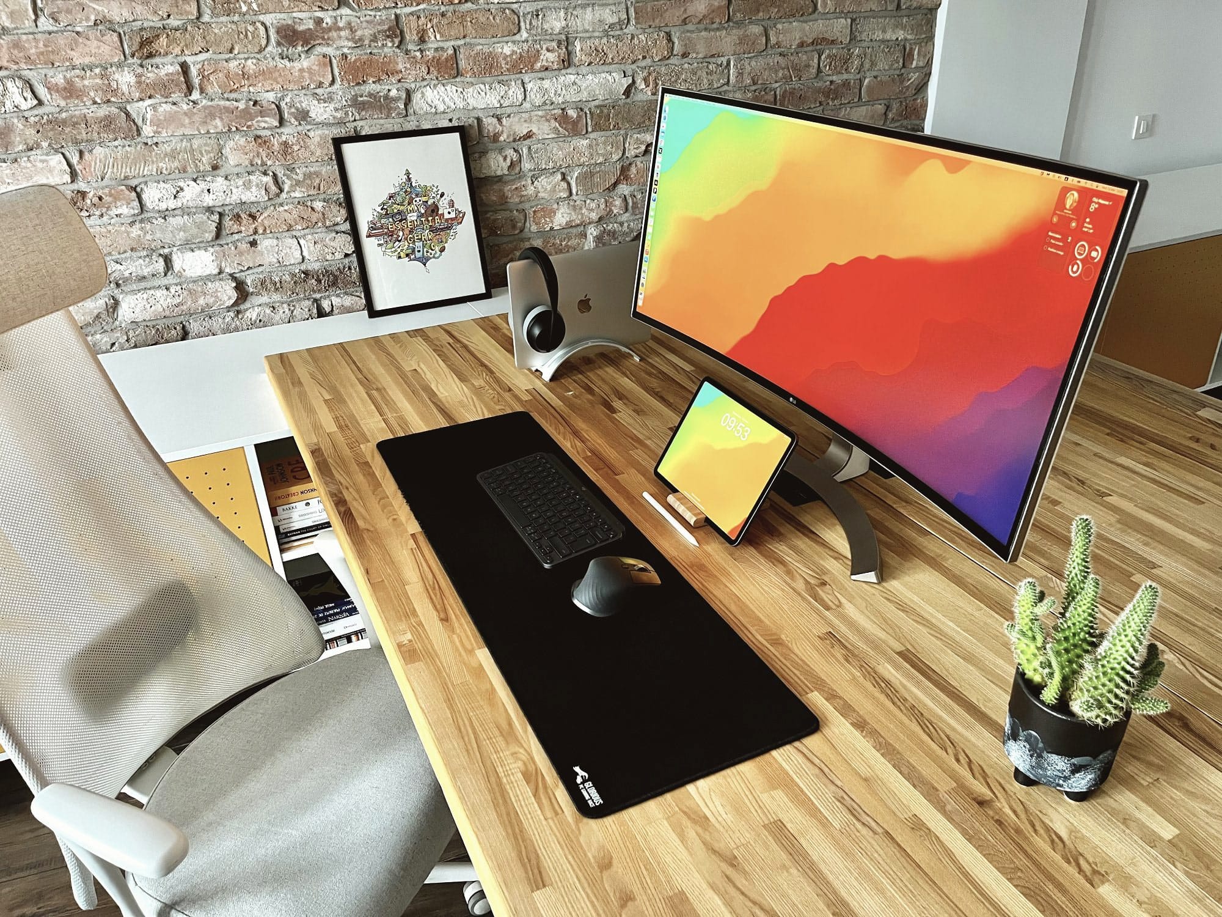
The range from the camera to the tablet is 196 cm.
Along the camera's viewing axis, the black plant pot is 142 cm out.
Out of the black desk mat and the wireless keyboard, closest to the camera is the black desk mat.
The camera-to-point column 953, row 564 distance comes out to 185 cm.
